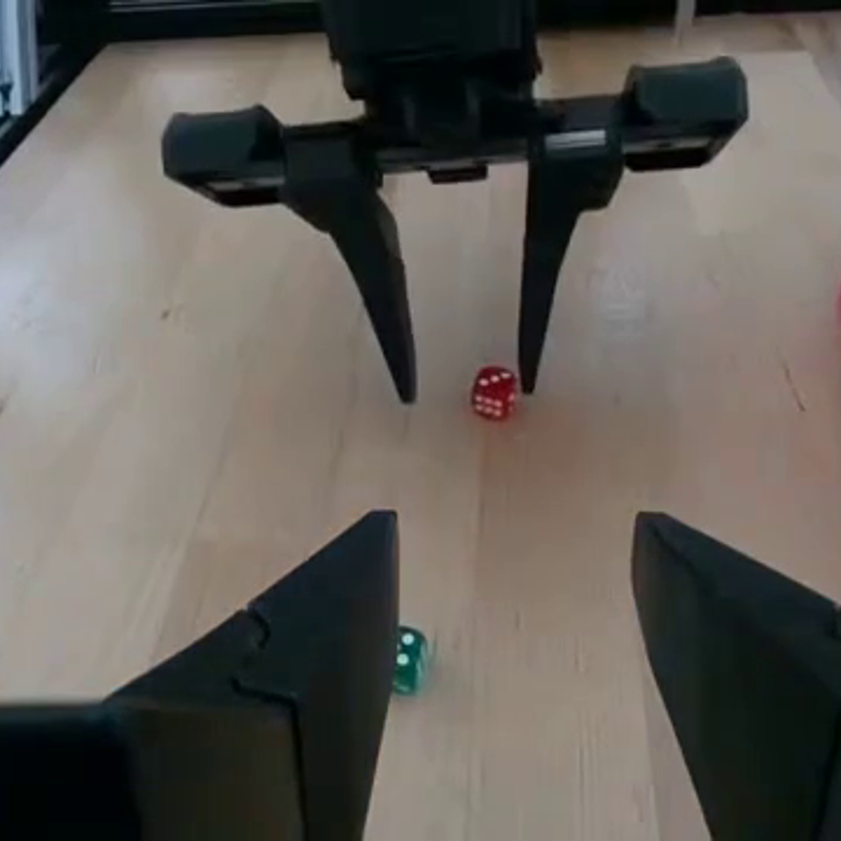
Input: How distant is the red die at column 494, row 395 from the gripper fingertips (centimetres)?
Output: about 16.6cm
